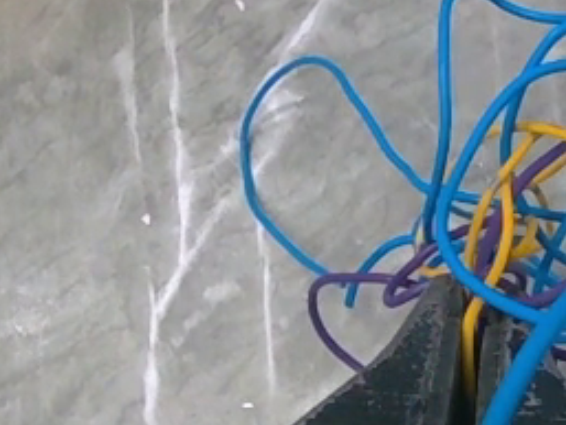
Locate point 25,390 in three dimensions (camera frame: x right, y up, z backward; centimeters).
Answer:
(-6.2, -4.5, -26.2)

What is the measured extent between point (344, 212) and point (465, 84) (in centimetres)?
4.9

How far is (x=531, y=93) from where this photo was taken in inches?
10.08

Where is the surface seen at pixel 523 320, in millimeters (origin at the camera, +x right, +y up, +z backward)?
(31, -14, -121)

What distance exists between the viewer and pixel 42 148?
11.11 inches

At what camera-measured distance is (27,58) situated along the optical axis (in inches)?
11.51

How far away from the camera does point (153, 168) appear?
10.76 inches

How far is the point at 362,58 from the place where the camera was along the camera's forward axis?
0.270 meters

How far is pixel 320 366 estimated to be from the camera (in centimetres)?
24.6

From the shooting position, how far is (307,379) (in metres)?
0.246

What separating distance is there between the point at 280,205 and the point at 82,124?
0.061m

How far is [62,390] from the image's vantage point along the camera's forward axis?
10.21 inches

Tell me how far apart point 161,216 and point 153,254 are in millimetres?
10

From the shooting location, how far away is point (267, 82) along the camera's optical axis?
27.4cm

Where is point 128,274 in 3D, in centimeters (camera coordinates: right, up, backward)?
(-3.8, -1.6, -26.5)
